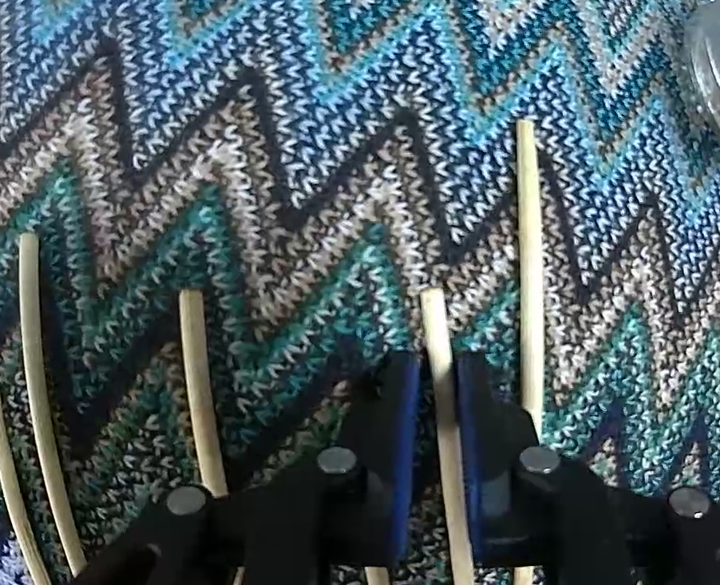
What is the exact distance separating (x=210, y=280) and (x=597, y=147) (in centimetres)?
11.8

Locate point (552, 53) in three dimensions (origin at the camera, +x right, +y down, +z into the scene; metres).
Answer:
(0.059, -0.075, 0.132)

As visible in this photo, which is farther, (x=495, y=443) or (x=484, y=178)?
(x=484, y=178)

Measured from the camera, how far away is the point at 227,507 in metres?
0.070

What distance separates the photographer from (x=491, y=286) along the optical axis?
12.6cm

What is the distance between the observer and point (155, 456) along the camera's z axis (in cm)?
11.0

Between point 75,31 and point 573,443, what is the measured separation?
182mm

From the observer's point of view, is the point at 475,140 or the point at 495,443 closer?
the point at 495,443

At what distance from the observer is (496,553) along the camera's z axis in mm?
63

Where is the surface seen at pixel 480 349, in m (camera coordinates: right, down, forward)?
(0.031, 0.015, 0.126)

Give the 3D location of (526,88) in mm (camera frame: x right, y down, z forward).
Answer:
(48, -60, 130)

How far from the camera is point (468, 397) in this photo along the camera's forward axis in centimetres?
9.4

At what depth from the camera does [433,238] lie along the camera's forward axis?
0.405ft

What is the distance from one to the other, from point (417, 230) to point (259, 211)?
0.040 m

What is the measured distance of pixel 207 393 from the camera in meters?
0.112

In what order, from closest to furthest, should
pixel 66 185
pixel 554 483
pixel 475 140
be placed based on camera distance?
pixel 554 483
pixel 66 185
pixel 475 140

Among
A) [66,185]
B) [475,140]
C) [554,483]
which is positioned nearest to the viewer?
[554,483]

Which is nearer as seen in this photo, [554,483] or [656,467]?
[554,483]

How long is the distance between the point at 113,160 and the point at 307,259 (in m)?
0.056

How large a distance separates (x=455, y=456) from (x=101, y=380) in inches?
3.55

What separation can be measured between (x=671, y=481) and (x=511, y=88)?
0.143 meters

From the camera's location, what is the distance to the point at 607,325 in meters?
0.132

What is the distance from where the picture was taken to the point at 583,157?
5.21 inches
